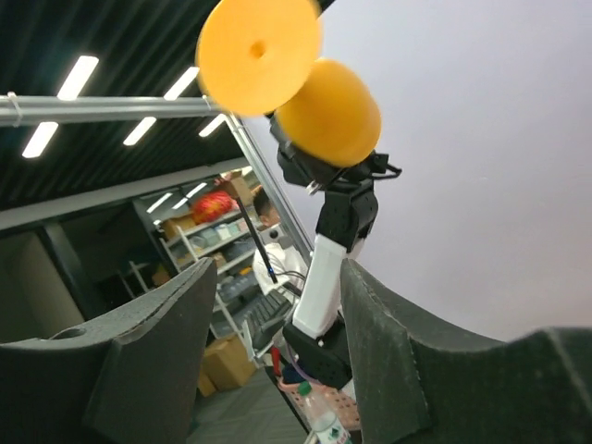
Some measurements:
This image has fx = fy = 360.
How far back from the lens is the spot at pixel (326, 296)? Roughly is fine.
Approximately 52 cm.
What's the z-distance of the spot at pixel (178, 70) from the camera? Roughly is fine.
I'd estimate 297 cm.
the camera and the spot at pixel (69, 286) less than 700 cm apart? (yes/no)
Yes
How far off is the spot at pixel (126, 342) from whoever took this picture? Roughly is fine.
Its depth is about 7 cm.
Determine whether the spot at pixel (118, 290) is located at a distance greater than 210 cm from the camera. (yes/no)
Yes
